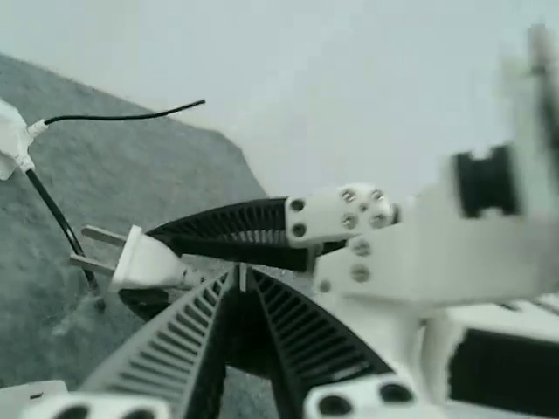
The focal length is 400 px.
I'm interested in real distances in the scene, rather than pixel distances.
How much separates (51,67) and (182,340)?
0.987ft

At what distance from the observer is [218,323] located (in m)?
0.098

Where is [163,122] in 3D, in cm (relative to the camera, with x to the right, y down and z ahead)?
(-10.9, -8.3, 39.7)

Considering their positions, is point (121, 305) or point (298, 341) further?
point (121, 305)

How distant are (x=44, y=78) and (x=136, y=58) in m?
0.130

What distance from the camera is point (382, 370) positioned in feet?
0.253

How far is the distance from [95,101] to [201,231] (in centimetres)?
22.3

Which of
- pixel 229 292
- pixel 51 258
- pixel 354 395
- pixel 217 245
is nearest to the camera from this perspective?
pixel 354 395

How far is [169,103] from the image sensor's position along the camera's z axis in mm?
424

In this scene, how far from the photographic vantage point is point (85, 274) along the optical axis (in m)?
0.252

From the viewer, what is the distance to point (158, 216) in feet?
1.088

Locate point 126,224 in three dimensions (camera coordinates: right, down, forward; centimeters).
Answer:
(-11.0, 1.4, 29.8)

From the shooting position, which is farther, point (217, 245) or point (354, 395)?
point (217, 245)

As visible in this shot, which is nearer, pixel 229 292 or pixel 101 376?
pixel 101 376

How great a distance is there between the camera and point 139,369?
0.080 metres

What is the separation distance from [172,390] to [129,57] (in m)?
0.398

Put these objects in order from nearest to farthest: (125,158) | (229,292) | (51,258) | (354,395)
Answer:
(354,395) < (229,292) < (51,258) < (125,158)

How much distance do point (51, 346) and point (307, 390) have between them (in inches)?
7.67

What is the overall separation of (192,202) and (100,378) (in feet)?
1.004

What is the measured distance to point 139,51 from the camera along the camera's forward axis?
1.384 ft

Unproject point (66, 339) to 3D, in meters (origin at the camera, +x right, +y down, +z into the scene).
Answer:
(-0.116, 0.075, 0.225)

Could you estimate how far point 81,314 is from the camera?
9.37 inches

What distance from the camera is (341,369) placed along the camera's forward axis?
78 mm
